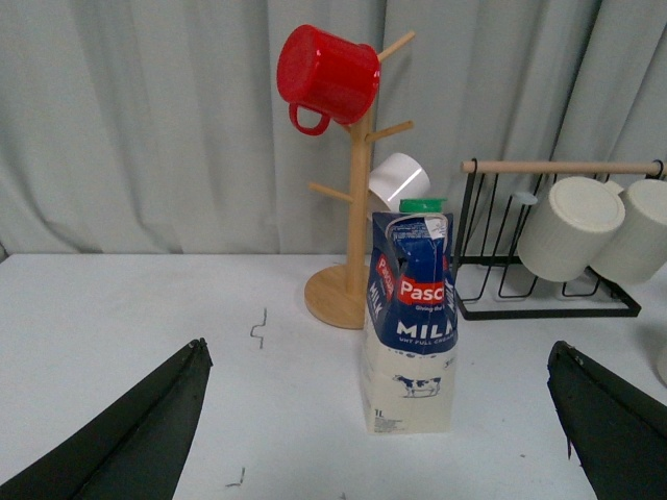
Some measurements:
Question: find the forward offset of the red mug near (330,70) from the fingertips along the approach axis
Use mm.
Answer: 295 mm

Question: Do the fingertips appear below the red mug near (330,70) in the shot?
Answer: yes

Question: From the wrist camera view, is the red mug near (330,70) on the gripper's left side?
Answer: yes

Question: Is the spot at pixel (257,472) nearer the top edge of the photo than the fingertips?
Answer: no

